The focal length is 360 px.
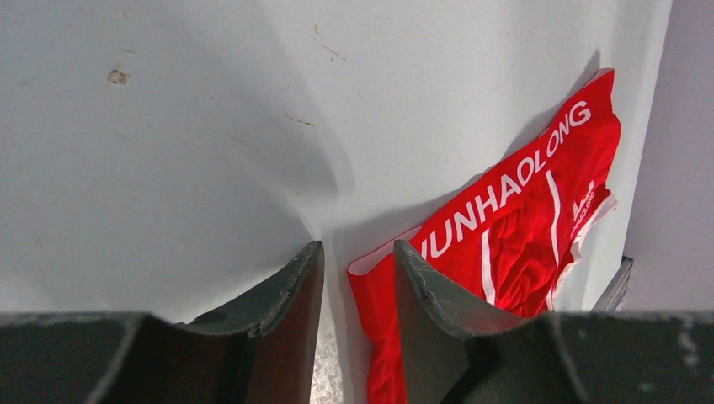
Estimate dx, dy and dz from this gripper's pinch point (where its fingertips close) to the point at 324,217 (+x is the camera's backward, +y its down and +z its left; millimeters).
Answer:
(-1, -13, 13)

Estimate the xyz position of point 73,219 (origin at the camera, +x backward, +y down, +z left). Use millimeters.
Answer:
(-94, 4, 75)

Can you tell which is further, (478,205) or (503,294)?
(503,294)

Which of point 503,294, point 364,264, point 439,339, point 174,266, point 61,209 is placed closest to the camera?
point 439,339

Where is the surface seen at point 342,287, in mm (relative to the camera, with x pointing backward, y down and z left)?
(-168, 39, 8)

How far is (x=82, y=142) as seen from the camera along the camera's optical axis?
0.298ft

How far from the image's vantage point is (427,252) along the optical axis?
195 mm

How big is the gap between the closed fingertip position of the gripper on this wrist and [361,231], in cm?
1.9

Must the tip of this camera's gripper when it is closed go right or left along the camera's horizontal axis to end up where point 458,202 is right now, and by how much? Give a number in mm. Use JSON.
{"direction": "right", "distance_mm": 60}

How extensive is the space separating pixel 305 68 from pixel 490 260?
18.7 centimetres

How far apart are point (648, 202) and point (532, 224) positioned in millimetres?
475

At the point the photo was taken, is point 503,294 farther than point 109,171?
Yes

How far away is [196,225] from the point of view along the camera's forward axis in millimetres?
116

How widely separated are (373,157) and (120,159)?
0.095m

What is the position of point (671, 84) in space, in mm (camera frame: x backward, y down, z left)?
(-511, -168, -444)

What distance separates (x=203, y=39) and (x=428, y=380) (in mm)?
107

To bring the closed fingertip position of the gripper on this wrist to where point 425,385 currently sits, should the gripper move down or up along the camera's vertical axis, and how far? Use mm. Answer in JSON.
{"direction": "down", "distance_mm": 21}

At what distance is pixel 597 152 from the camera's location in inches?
13.03

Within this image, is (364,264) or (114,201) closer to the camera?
(114,201)

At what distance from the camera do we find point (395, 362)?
7.83 inches

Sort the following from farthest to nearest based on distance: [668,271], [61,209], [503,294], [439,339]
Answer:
1. [668,271]
2. [503,294]
3. [61,209]
4. [439,339]

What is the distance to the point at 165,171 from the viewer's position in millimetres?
105

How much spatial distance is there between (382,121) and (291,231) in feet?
0.203

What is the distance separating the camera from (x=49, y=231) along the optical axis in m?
0.091

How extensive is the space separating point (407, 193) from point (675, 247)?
2.173ft

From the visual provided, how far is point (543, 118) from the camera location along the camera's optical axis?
268 millimetres

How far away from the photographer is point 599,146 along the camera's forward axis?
0.327 meters
